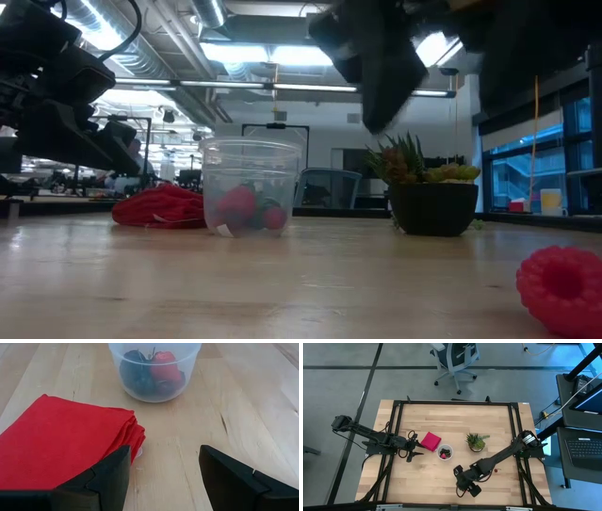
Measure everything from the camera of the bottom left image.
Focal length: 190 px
Relative to the camera, pixel (235, 484) sits at a depth of 0.071 m.
The red folded cloth @ (52, 449) is at a depth of 0.146 m.
Pixel (272, 481) and the red folded cloth @ (52, 449) are 0.141 m apart.
A string stretched from pixel (235, 484) to pixel (287, 373) would measure 0.272 m.
Measured from the camera, pixel (84, 461) is 0.135 m away.
Along the camera's viewing axis, pixel (131, 446) is 0.150 m out.
Ranking pixel (272, 481) and pixel (257, 467) by depth, the farther comes out as pixel (257, 467).
The estimated depth of pixel (287, 373) from the camera is 0.266 m.
